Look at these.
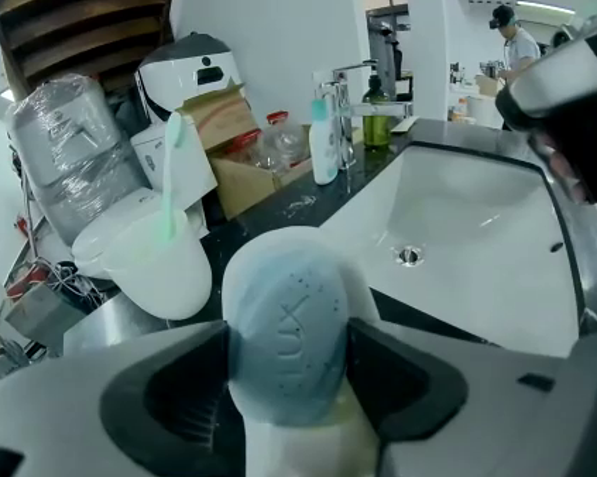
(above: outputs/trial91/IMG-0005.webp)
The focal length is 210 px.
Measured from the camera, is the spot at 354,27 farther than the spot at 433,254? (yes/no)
Yes

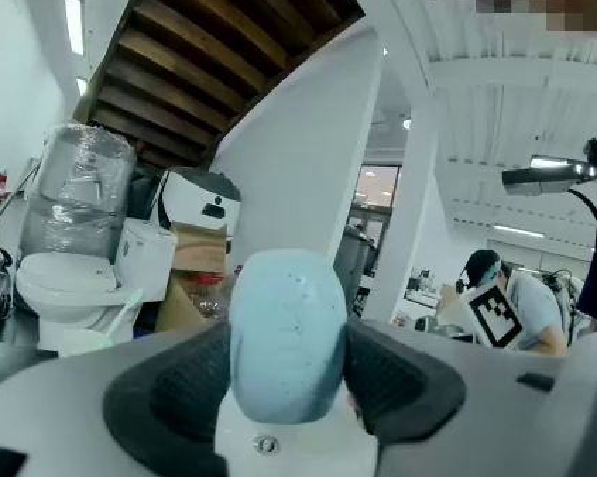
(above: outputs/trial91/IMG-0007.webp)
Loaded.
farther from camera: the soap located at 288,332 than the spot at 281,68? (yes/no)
No

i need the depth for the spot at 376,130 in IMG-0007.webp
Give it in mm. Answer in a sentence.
Relative to the camera, the spot at 376,130 in IMG-0007.webp sits at a depth of 5561 mm.

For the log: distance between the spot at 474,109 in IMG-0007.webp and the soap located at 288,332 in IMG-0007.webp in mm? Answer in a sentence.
The segment joining the spot at 474,109 in IMG-0007.webp and the soap located at 288,332 in IMG-0007.webp has a length of 2682 mm.

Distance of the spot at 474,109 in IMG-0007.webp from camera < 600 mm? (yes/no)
No

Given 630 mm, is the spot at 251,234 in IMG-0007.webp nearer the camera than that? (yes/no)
No

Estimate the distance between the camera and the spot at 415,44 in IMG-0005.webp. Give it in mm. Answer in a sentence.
The spot at 415,44 in IMG-0005.webp appears at a camera distance of 1008 mm.

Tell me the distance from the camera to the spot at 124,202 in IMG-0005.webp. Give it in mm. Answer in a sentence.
Looking through the camera, the spot at 124,202 in IMG-0005.webp is about 741 mm away.

